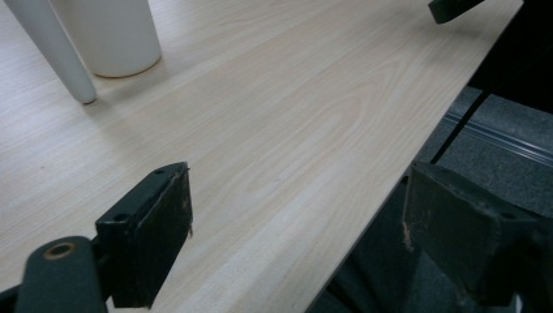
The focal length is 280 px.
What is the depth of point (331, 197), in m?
0.171
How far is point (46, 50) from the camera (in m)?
0.192
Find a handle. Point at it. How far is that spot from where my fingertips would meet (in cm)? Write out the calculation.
Where the fingertips would meet: pixel (300, 175), depth ~ 11.4 cm
Handle: pixel (68, 72), depth ~ 20.7 cm
Ahead = object depth - fingertip depth = 20.7 - 11.4 = 9.3 cm
Right of the fingertips ~ -16.3 cm
Down from the fingertips ~ -7.0 cm
Distance = sqrt(ahead**2 + right**2 + down**2) = sqrt(9.3**2 + (-16.3)**2 + (-7.0)**2) = 20.0 cm
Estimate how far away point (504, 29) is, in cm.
33.0
